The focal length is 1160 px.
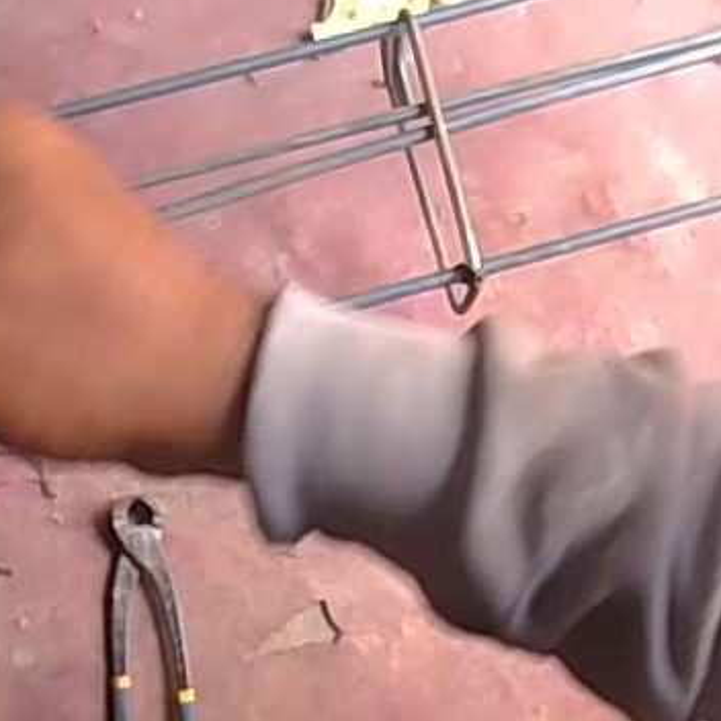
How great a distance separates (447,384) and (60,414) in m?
0.089

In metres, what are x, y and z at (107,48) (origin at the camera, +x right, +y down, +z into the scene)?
(-0.171, -0.212, 0.765)

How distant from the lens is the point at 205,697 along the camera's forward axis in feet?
2.231

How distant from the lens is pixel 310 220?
75.0cm

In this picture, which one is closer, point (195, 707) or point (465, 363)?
point (465, 363)

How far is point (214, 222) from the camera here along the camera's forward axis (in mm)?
745

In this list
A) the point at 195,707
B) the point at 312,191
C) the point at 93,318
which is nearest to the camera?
the point at 93,318

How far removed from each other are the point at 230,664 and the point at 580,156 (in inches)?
15.26

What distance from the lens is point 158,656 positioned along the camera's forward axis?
0.685 metres

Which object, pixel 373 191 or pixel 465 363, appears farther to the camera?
pixel 373 191

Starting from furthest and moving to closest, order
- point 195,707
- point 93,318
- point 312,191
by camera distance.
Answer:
1. point 312,191
2. point 195,707
3. point 93,318

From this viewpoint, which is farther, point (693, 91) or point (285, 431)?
point (693, 91)

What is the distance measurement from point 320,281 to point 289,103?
0.125m

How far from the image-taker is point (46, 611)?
69.3 centimetres

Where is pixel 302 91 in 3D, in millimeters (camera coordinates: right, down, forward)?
(-39, -181, 771)

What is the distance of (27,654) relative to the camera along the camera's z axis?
686mm

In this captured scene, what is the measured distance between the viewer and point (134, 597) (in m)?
0.690

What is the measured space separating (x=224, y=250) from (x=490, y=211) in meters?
0.173

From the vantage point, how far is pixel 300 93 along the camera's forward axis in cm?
77.1

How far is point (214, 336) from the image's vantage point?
0.269 metres

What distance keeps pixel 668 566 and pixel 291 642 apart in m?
0.451

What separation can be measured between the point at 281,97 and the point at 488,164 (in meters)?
0.146

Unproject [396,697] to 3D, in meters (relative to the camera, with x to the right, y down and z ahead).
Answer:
(0.020, 0.194, 0.689)
